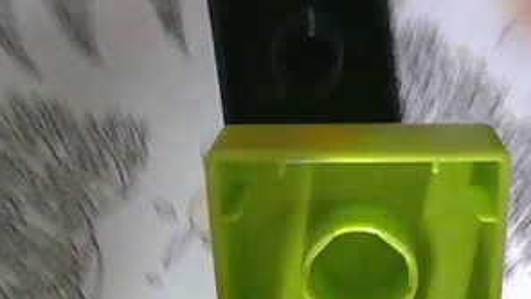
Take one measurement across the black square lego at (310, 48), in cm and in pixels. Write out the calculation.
Real span ≈ 3.1 cm
Opposite edges: (216, 56), (392, 42)
Span in pixels = √((392 − 216)² + (56 − 42)²) = 177 px
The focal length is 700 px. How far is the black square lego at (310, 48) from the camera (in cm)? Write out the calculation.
Distance from the camera = focal length × real span / span in pixels = 700 × 3.1 / 177 = 12.3 cm
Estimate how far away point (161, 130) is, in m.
0.145
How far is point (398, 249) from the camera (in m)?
0.076
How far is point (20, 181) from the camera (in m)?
0.144
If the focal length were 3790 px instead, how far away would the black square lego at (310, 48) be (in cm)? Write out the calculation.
Distance from the camera = focal length × real span / span in pixels = 3790 × 3.1 / 177 = 66.4 cm
